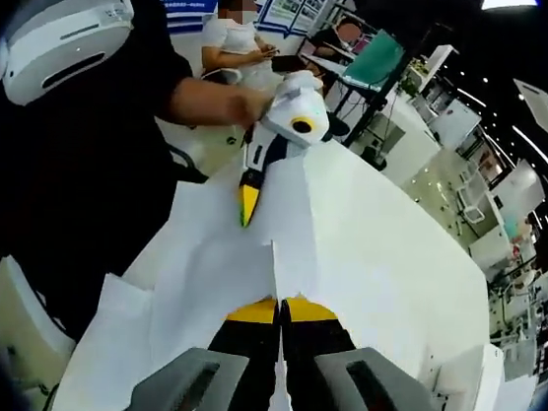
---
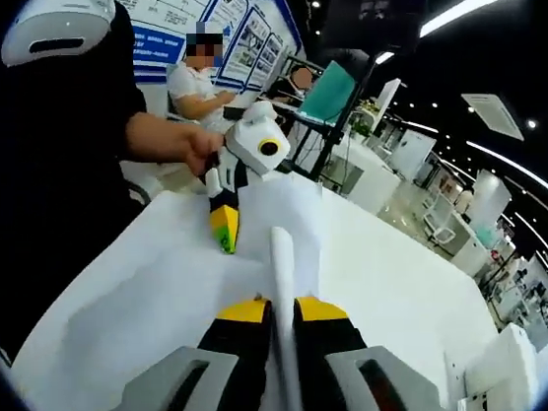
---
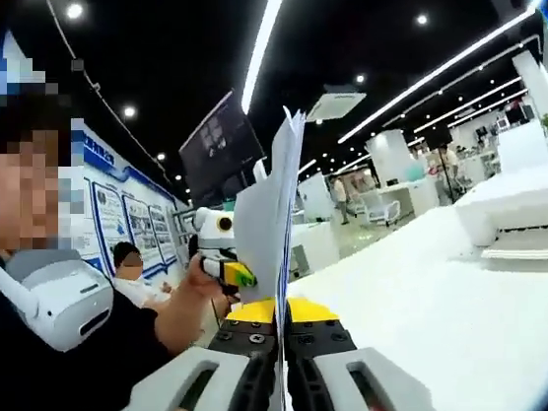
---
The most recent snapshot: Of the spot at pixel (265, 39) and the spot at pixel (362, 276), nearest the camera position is the spot at pixel (362, 276).
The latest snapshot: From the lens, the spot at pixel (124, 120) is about 2.25 m away.
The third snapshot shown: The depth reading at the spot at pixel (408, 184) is 3.11 m.
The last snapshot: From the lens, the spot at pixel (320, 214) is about 2.94 m away.
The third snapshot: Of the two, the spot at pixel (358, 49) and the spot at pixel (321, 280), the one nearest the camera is the spot at pixel (321, 280).
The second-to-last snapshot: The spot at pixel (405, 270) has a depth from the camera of 0.41 m.
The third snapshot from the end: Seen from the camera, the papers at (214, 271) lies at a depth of 0.25 m.
